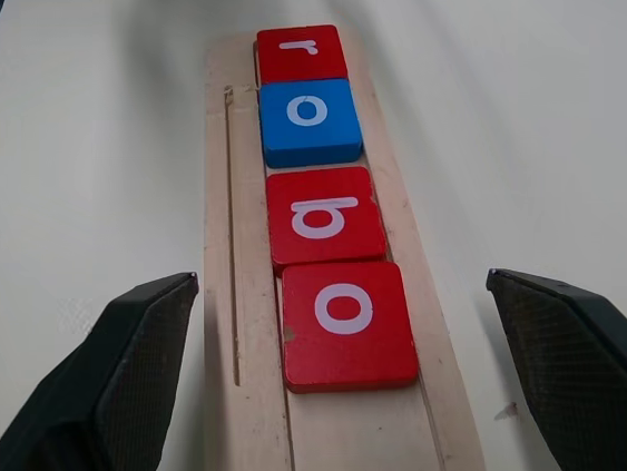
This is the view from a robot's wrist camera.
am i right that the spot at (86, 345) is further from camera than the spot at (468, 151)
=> no
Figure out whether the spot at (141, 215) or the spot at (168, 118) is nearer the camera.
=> spot at (141, 215)
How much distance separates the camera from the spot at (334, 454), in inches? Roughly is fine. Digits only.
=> 4
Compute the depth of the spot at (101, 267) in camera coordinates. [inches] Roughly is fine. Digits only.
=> 5
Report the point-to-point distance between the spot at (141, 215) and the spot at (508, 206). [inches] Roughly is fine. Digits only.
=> 5
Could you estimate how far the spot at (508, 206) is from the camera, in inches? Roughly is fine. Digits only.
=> 5
